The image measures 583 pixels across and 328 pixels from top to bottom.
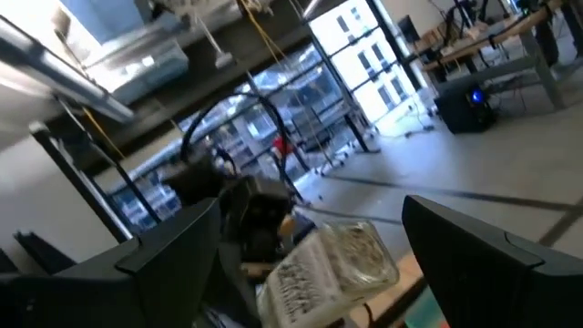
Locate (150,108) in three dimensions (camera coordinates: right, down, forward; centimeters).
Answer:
(-209.8, -78.7, 444.1)

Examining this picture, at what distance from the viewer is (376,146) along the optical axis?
4.931m

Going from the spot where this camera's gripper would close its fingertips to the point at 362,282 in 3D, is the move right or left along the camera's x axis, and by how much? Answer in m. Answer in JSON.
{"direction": "right", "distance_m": 0.028}

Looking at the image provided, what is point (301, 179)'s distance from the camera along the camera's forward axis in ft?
15.886

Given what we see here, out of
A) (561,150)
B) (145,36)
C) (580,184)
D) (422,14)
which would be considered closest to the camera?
(580,184)

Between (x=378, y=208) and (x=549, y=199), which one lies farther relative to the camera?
(x=378, y=208)

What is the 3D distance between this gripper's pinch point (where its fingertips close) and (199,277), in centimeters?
4.6

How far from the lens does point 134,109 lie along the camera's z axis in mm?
4414

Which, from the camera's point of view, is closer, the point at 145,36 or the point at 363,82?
the point at 145,36

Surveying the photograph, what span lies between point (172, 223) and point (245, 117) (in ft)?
14.896

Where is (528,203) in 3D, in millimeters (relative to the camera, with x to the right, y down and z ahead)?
(1539, 274, 1886)

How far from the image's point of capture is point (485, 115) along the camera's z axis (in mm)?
3156

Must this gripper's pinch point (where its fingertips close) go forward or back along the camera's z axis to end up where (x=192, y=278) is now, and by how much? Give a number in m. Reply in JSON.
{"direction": "back", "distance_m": 0.026}

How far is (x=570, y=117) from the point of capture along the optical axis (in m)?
2.456

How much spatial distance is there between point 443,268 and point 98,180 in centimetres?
502.9

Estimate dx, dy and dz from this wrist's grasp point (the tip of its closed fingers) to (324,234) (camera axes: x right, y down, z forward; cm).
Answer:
(1.1, 2.7, 7.5)

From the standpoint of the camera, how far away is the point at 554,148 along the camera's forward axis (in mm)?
2225

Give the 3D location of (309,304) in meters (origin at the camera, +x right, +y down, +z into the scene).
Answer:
(0.011, 0.083, 0.170)

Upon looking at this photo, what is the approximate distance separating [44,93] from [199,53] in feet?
6.723

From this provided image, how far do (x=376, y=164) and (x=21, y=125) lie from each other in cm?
472.5

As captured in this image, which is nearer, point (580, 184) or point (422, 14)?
point (580, 184)

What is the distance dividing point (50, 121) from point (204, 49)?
2450mm

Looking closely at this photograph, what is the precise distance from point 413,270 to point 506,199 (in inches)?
69.91

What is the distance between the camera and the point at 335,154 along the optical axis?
4.880m

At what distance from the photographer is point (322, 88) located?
186.72 inches

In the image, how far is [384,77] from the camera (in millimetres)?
4799

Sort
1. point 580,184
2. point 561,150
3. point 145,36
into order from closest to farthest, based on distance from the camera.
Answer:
point 580,184, point 561,150, point 145,36
